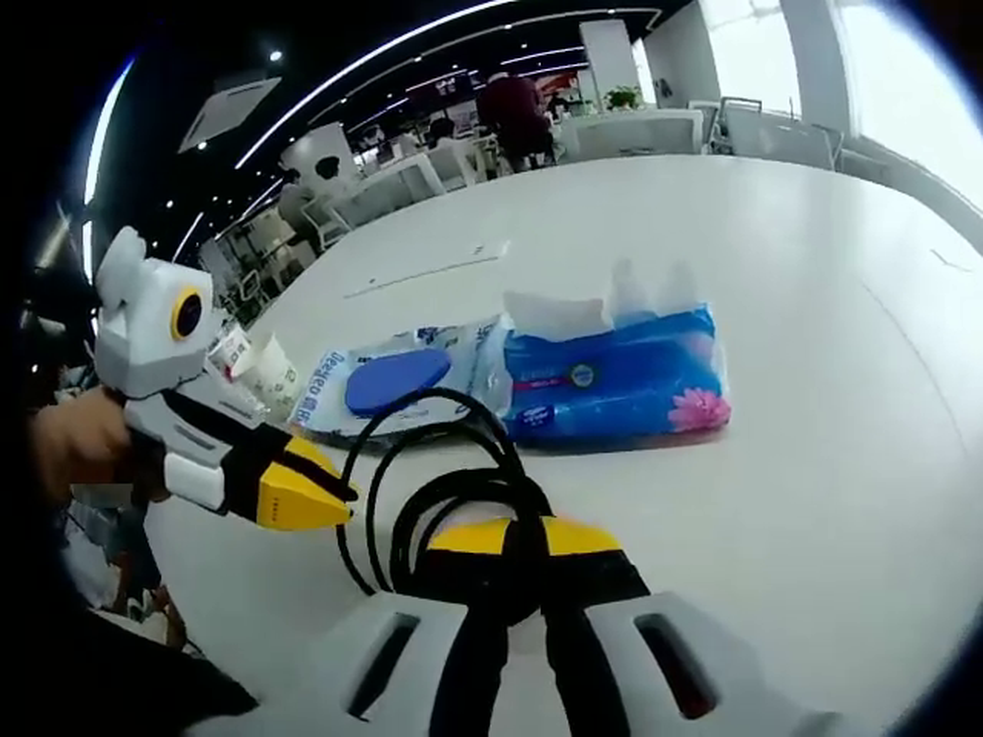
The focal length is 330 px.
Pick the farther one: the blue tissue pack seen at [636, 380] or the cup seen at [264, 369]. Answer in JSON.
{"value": "cup"}
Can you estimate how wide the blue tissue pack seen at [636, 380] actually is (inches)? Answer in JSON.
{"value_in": 2.4}
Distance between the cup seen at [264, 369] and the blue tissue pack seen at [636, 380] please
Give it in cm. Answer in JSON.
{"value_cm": 34.0}
